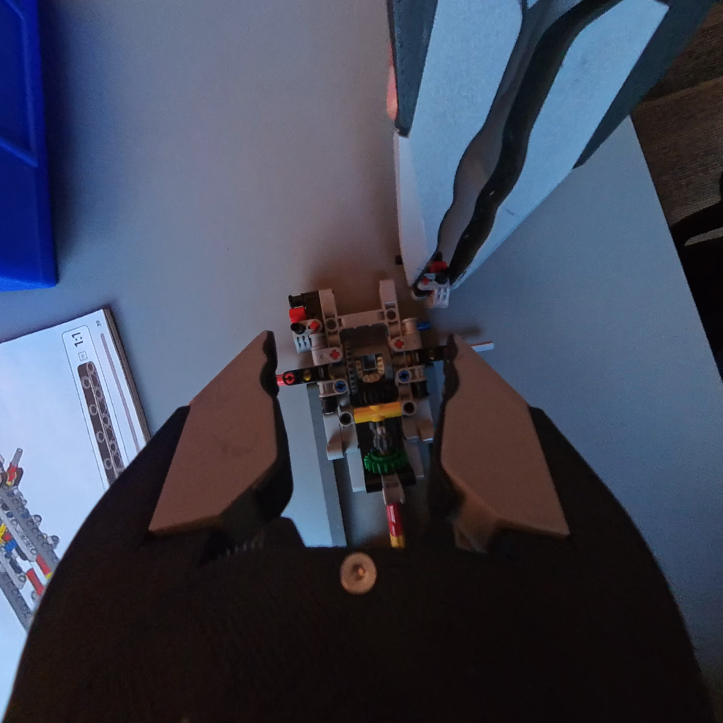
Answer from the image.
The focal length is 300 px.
What is the depth value of the surface at (90, 396) (m)? -> 0.177 metres
How far does the surface at (687, 224) lie from the point of view of this shot (m)? -> 0.430 metres
If I'm looking through this camera, how far away is the surface at (279, 420) (m)? -> 0.086 metres
Does the gap between the lens and the surface at (131, 293) exceed 0.3 metres? Answer yes or no. -> no
Give me the range from the camera to the surface at (66, 509). Answer in m. -> 0.176 metres
How far do you reckon the surface at (66, 509) is from the surface at (90, 396) (m)? -> 0.067 metres
What distance is there between the surface at (687, 224) and the surface at (131, 293) (m)? -> 0.666 metres
